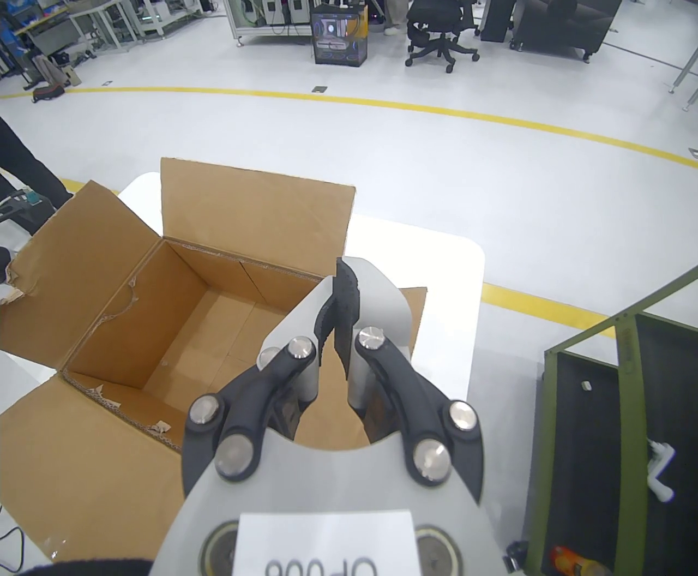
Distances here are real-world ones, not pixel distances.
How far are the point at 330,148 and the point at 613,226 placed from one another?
1.736 meters

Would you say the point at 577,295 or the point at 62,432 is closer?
the point at 62,432

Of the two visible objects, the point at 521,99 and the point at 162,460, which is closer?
the point at 162,460

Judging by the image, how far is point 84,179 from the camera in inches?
72.28

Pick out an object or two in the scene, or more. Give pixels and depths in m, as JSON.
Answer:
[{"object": "green cart", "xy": [601, 410], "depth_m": 0.751}, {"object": "box", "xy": [180, 327], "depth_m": 0.458}]

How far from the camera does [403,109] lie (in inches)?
78.19

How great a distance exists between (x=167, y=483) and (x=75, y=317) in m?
0.230

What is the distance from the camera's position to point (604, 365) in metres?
0.814

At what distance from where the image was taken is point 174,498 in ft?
0.726

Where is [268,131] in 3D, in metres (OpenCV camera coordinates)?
(-0.533, -1.088, 1.943)

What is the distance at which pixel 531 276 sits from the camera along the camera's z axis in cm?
116.7

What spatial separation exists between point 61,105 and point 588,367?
493.2 centimetres

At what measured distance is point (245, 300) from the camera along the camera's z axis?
1.684ft

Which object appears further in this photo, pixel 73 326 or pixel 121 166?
pixel 121 166

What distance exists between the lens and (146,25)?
10.918 feet

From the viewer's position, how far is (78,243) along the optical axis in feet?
1.007

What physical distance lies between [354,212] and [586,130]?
74.80 inches

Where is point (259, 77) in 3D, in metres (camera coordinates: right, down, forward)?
(-0.769, -1.917, 2.447)
